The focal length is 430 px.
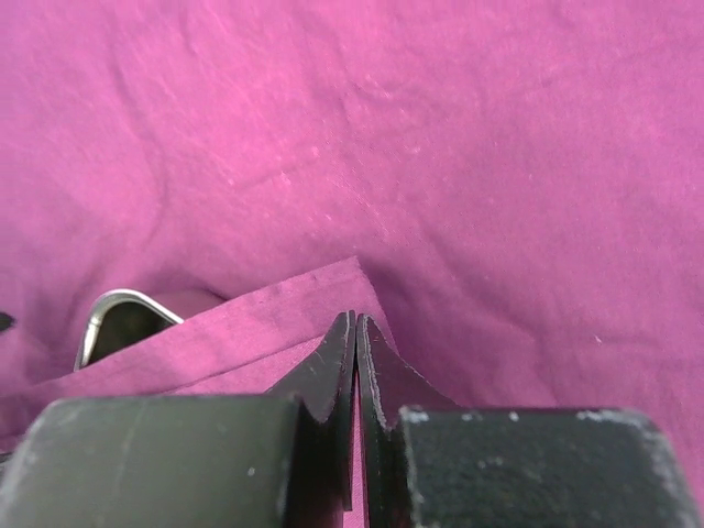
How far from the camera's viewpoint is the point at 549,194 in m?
0.17

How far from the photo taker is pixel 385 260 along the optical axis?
0.19 meters

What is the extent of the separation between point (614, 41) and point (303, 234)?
14.4 centimetres

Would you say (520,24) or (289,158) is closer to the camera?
(520,24)

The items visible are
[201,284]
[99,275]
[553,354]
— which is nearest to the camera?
[553,354]

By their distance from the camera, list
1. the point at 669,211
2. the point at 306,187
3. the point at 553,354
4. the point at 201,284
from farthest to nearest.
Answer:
the point at 201,284, the point at 306,187, the point at 553,354, the point at 669,211

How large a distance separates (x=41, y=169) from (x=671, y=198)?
1.066 feet

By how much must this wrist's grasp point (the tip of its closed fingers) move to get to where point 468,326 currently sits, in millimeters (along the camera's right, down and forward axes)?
(47, 6, 35)

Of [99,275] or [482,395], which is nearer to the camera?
[482,395]

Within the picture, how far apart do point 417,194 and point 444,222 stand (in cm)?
1.7

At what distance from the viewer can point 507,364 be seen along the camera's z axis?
18.1cm

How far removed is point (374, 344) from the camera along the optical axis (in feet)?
0.36

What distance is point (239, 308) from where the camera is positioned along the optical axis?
0.18 meters

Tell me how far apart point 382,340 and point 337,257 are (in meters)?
0.09

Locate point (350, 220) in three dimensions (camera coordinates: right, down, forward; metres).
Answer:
(-0.005, -0.023, 0.195)

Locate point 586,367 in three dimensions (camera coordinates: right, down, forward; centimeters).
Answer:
(9.0, 3.8, 17.0)

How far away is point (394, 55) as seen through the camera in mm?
177

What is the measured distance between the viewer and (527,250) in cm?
17.1

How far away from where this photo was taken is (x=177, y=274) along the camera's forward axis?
0.23 metres

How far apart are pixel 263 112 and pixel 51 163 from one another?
150 mm

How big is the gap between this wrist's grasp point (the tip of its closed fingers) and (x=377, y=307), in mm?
27

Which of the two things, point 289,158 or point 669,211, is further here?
point 289,158

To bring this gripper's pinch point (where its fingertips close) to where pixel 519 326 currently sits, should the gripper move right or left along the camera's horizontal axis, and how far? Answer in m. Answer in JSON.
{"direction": "right", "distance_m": 0.066}

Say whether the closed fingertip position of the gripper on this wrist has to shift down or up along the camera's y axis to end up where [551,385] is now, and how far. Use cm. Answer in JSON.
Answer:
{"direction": "down", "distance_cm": 2.9}

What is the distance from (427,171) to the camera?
0.18 metres

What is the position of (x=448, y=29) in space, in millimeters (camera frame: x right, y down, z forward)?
(34, -95, 169)

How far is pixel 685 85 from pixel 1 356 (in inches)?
16.34
